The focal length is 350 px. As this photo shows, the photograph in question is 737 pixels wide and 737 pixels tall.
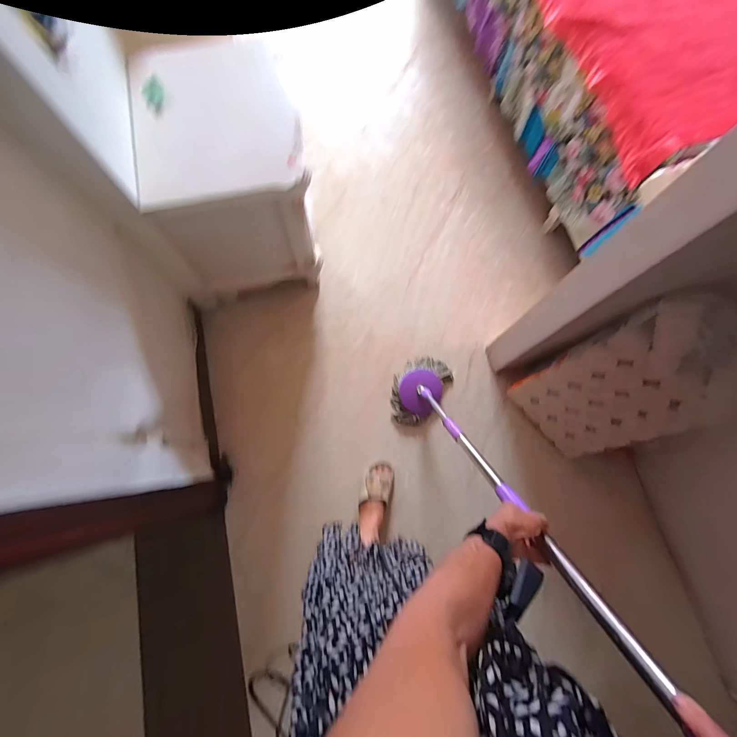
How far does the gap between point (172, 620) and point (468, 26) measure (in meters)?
2.558

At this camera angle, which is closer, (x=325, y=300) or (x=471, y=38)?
(x=325, y=300)

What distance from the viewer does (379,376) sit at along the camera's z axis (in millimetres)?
1268

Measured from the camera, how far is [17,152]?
598 millimetres

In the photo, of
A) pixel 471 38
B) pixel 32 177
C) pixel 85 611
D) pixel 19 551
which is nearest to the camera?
pixel 32 177

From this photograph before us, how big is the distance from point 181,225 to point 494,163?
4.306 feet

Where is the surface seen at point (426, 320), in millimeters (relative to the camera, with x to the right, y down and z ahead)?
(225, -185, 1331)

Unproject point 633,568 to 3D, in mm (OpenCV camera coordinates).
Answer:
(879, 662, 1143)

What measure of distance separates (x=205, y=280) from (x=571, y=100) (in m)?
1.302

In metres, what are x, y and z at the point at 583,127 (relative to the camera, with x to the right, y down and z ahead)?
(0.677, -0.760, 1.088)

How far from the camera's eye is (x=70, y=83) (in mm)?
643

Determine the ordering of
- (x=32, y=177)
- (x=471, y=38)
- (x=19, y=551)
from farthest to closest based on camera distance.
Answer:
(x=471, y=38)
(x=19, y=551)
(x=32, y=177)

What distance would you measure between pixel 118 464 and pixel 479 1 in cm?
207.4

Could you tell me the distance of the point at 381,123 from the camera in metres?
1.566

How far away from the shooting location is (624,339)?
86.6 centimetres

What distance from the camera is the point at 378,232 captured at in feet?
4.617

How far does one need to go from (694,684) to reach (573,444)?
0.756 m

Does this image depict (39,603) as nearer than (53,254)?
No

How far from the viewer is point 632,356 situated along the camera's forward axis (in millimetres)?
872

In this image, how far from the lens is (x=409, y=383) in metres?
1.196

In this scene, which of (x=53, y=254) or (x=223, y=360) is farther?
(x=223, y=360)

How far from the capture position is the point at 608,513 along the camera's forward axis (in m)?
1.181

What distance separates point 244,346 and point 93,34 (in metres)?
0.821
